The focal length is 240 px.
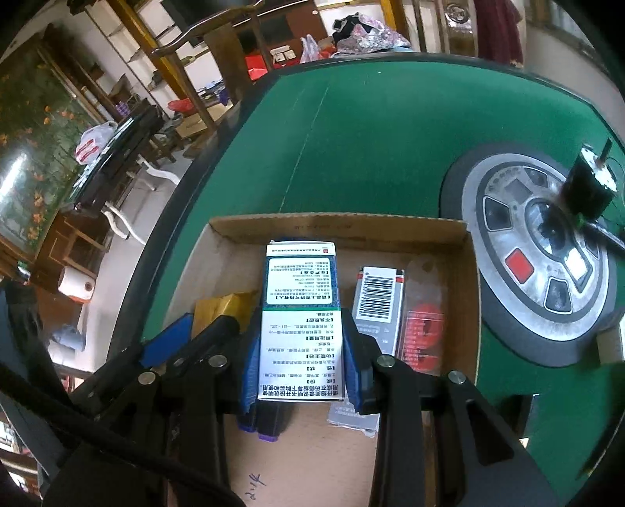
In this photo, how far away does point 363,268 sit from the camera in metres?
0.13

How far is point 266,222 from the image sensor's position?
172 millimetres

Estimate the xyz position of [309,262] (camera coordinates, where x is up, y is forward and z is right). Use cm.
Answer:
(-0.2, 11.3, 0.5)

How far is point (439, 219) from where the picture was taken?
0.12m

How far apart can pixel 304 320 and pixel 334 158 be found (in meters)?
0.19

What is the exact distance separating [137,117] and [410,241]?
1.70 metres

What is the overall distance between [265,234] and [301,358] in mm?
118

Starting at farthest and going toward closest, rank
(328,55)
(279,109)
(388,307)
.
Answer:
(328,55), (279,109), (388,307)

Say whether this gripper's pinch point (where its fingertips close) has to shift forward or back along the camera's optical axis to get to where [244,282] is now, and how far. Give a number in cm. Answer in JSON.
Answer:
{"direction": "forward", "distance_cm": 6.3}

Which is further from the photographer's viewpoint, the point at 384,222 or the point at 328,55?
the point at 328,55

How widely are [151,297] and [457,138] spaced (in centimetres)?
37.6

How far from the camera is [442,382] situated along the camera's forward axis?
65mm

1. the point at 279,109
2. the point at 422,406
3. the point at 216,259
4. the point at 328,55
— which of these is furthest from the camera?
the point at 328,55

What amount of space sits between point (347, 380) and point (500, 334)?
0.12 metres

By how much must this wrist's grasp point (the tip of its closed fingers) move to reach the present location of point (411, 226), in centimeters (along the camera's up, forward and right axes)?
(5.5, 0.2, 6.5)

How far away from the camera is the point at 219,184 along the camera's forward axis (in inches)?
11.06

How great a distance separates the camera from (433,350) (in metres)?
0.12

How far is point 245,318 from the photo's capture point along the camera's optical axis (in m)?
0.16

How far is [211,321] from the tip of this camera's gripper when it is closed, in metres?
0.06

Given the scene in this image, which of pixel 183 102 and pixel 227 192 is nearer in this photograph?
pixel 227 192

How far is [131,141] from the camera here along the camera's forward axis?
42.08 inches

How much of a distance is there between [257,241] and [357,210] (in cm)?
8.7

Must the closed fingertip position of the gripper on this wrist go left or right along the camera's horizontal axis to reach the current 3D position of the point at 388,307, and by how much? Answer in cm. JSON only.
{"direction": "right", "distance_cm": 4.6}

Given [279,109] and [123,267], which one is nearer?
[279,109]

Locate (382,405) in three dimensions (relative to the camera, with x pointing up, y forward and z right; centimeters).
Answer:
(-4.6, 6.1, 2.5)

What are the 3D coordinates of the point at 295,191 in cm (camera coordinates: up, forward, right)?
(6.3, 22.6, -0.5)

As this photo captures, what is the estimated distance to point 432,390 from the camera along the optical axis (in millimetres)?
63
